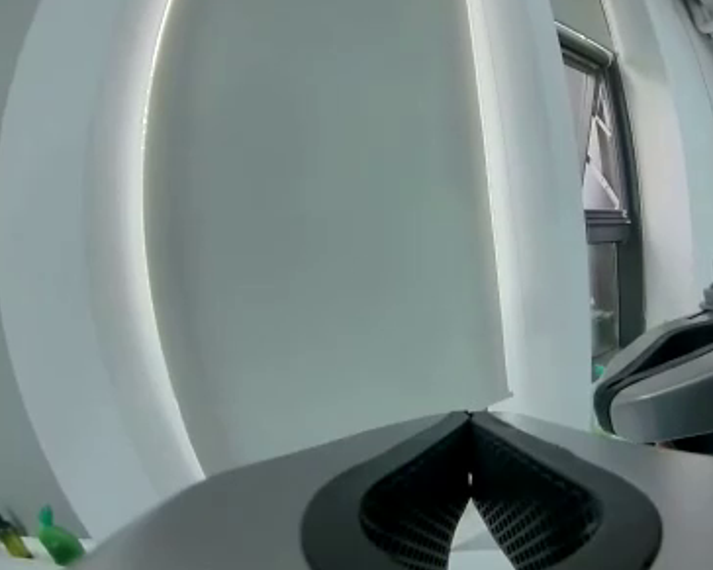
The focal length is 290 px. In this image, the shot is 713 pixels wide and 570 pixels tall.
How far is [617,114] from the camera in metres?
0.82

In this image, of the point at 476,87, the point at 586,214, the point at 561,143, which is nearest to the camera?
the point at 561,143

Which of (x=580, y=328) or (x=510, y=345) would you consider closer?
(x=580, y=328)

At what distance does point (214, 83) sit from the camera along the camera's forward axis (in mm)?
557

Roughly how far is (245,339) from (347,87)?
568mm

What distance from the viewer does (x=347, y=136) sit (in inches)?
23.97

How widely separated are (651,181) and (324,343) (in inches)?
53.43

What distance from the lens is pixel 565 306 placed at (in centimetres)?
53.7

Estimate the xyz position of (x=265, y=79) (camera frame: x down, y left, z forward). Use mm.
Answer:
(-419, 218, 571)

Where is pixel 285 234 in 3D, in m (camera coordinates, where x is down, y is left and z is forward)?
(-0.099, 0.144, 0.612)

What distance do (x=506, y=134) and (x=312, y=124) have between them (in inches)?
17.43

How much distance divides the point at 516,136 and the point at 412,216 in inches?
12.28

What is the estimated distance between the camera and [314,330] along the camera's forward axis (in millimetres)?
636

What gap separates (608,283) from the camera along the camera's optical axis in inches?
38.63

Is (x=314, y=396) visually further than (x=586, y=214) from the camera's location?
No

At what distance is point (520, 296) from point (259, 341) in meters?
0.59

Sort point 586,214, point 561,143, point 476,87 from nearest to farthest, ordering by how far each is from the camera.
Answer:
point 561,143
point 476,87
point 586,214

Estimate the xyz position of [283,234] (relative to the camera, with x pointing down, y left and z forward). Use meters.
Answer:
(-0.099, 0.148, 0.612)

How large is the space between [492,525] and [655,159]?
1.42 metres

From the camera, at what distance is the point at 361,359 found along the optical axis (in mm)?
652

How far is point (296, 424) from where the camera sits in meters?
0.64

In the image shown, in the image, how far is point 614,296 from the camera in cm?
96.8
